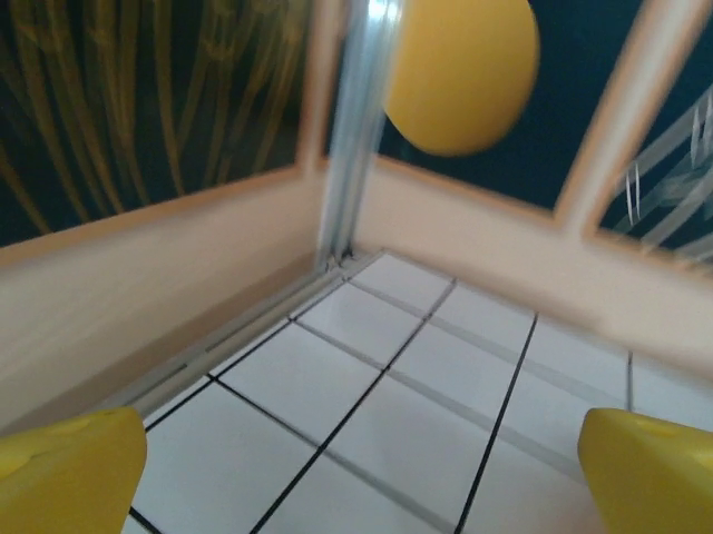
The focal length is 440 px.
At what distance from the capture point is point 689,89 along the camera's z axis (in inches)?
14.74

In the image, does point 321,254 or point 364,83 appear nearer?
point 364,83

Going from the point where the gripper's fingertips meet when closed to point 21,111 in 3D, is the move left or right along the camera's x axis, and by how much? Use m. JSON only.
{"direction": "left", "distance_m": 0.174}

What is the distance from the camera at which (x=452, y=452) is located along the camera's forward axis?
12.51 inches

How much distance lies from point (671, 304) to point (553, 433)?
204mm

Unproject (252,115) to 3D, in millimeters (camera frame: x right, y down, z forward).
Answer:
(-88, -133, 378)

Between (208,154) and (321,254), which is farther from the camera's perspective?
(321,254)

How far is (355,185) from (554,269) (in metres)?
0.250

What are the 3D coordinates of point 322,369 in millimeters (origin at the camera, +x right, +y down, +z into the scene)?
(-26, 83, 366)

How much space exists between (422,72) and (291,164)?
0.176 meters

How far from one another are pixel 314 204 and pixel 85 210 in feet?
0.933

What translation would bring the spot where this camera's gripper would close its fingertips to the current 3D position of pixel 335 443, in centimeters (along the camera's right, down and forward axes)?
(-1.4, 8.7, 21.2)

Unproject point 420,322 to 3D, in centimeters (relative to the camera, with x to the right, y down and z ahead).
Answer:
(6.8, 5.4, 45.1)

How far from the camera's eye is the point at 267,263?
489 mm

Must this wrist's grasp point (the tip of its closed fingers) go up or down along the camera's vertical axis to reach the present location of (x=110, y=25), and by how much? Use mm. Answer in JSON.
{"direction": "up", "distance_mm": 173}

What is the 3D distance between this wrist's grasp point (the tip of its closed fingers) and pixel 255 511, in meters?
0.203

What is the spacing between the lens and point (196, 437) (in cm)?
28.9

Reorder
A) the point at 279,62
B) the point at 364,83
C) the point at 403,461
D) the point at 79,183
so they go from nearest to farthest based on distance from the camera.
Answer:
the point at 79,183, the point at 403,461, the point at 279,62, the point at 364,83

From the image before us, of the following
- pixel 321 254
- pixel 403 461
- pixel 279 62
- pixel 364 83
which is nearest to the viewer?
pixel 403 461

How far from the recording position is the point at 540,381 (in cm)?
40.6

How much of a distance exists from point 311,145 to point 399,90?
0.398 feet

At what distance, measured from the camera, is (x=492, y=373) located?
15.83 inches

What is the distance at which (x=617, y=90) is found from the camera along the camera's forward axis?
1.308 ft

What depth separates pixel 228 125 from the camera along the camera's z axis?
0.359 m

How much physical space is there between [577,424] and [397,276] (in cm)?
23.9

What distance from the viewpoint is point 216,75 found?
1.073ft

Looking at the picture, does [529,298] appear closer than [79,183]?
No
